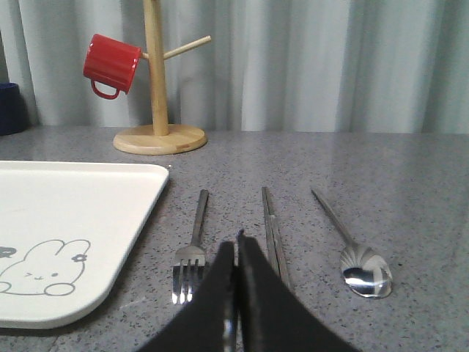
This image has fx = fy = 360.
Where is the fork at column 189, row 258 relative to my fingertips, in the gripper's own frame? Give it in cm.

left by 3.8 cm, down by 9.7 cm, forward by 14.4 cm

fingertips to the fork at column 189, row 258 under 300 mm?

yes

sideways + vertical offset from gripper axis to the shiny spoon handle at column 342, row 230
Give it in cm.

right by 9.8 cm, down by 10.2 cm

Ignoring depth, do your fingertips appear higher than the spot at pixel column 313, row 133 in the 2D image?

no

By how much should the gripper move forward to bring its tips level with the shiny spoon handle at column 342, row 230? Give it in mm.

roughly 197 mm

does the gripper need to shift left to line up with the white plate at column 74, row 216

yes

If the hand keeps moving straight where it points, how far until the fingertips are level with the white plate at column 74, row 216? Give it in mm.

roughly 218 mm

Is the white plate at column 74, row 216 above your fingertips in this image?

yes

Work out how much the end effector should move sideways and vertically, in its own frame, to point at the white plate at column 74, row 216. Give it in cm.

left by 16.0 cm, down by 9.9 cm

